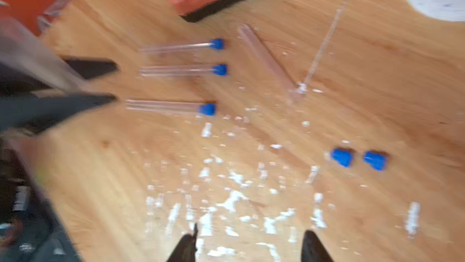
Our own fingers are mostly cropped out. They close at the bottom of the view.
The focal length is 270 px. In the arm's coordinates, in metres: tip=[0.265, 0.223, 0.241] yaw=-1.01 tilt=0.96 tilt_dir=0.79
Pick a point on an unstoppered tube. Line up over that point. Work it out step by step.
Unstoppered tube: at (264, 60)
Going straight down, the gripper lands at: (317, 240)
Error right in the picture ~ -0.053 m
Error up in the picture ~ 0.214 m
Picture right, in the arm's axes = (cos(yaw), sin(yaw)) = (cos(-1.01), sin(-1.01)) = (0.532, -0.847)
Picture up, in the arm's axes = (-sin(yaw), cos(yaw)) = (0.847, 0.532)
Move = error right * picture right + error up * picture up = -0.053 * (0.532, -0.847) + 0.214 * (0.847, 0.532) = (0.153, 0.159) m
Target = tip + move = (0.265, 0.223) + (0.153, 0.159) = (0.418, 0.382) m
Distance to move = sqrt(0.153**2 + 0.159**2) = 0.221 m
Already lined up (within 0.02 m)? 0.221 >= 0.02, so no
